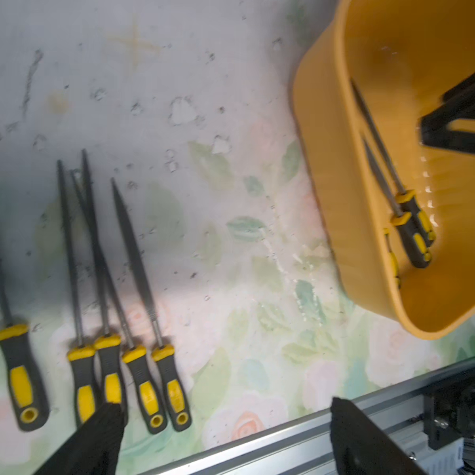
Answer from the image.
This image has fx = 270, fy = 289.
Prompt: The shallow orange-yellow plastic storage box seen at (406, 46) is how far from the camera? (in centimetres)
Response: 24.1 centimetres

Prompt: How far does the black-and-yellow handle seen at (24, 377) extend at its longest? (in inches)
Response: 2.4 inches

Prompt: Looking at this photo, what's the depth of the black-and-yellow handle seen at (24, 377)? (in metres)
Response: 0.158 metres

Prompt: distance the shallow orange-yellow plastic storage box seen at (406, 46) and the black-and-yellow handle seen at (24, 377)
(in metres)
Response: 0.382 metres

